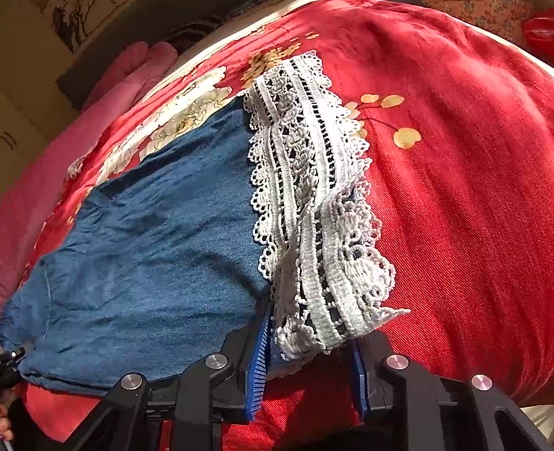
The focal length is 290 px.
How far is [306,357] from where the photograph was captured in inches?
3.70

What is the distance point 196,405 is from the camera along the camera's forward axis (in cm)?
5.8

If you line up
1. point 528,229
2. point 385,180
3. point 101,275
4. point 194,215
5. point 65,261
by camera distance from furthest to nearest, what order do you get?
point 65,261 → point 101,275 → point 194,215 → point 385,180 → point 528,229

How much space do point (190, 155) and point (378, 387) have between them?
219mm

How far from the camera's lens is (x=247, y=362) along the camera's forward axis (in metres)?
0.08

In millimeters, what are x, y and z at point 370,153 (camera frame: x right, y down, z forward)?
(51, -40, 148)

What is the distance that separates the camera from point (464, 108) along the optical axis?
0.430 ft

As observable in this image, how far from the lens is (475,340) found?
85 millimetres

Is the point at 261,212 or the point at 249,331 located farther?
the point at 261,212

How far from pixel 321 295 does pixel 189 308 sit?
0.270 ft

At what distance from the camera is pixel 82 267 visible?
0.768 ft

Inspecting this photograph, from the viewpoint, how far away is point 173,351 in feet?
0.44

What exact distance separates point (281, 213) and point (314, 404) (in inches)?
3.58

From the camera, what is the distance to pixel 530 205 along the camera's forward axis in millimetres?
88

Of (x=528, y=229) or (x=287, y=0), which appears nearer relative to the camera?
(x=528, y=229)

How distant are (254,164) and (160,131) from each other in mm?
271

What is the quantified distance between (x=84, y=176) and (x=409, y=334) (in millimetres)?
691

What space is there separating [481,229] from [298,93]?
5.43 inches

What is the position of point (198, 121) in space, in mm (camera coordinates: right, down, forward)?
(-94, -123, 313)

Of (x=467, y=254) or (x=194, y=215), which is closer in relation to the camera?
(x=467, y=254)

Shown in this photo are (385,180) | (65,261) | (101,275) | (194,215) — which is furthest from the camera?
(65,261)

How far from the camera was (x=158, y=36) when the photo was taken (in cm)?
160.7

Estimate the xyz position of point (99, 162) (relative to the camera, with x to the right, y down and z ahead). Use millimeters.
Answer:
(-405, -144, 543)
